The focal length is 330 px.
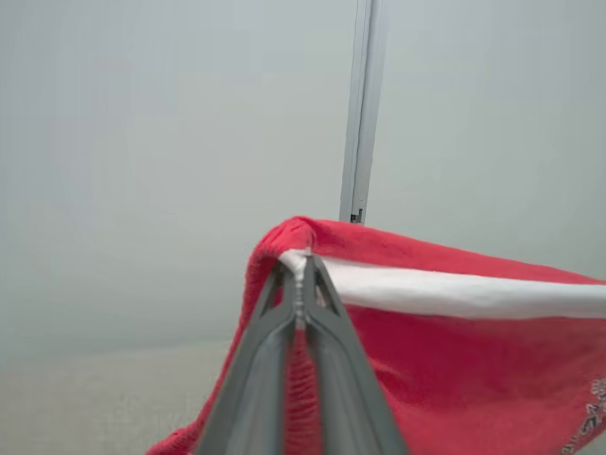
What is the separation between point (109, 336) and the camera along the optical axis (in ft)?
2.229

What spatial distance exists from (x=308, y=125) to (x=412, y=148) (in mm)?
252

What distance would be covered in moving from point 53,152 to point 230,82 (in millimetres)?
337

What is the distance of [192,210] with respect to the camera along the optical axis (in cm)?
66.2

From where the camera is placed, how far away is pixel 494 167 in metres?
0.822

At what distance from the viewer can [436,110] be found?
75.1cm

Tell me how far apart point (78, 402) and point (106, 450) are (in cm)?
7.5

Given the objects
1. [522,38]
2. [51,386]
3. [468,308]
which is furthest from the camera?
[522,38]

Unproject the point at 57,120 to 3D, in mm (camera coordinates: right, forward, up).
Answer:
(-424, 563, 185)

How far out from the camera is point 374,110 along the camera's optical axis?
71.7cm

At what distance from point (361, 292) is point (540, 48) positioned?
0.956m

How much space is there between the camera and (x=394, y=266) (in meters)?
0.147

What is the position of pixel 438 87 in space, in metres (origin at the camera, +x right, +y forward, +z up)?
(0.304, 0.738, 0.313)

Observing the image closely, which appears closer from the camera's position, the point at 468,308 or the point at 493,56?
the point at 468,308

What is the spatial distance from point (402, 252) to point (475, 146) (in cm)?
77.6

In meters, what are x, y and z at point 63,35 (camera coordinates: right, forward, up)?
(-0.395, 0.537, 0.317)

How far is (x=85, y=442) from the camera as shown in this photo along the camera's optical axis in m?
0.259

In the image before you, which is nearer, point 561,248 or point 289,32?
point 289,32

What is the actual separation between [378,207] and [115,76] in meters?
0.587

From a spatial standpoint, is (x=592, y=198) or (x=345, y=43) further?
(x=592, y=198)

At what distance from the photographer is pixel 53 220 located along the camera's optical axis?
0.600m

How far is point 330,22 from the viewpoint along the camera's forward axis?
645 mm

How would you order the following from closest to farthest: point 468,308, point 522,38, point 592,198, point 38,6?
point 468,308 < point 38,6 < point 522,38 < point 592,198
